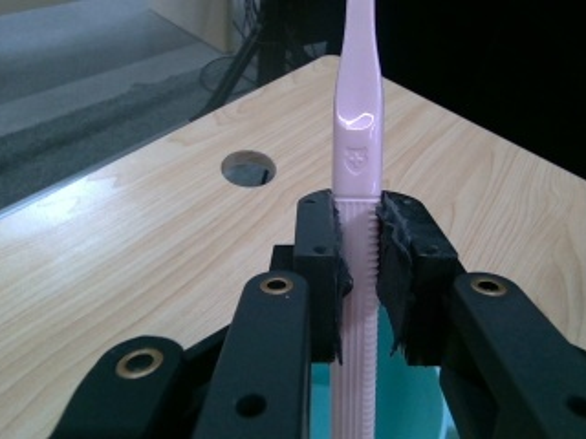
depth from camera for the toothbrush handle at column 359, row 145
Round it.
about 0.09 m

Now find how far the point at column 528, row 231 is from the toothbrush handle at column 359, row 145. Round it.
about 0.35 m

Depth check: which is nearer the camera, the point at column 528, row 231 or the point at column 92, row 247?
the point at column 92, row 247

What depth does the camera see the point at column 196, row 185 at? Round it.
about 0.35 m

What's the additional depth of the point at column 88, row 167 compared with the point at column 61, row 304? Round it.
about 0.92 m

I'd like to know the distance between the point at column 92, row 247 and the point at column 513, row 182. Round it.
about 0.40 m

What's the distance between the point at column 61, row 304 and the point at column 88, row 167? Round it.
about 1.04 m

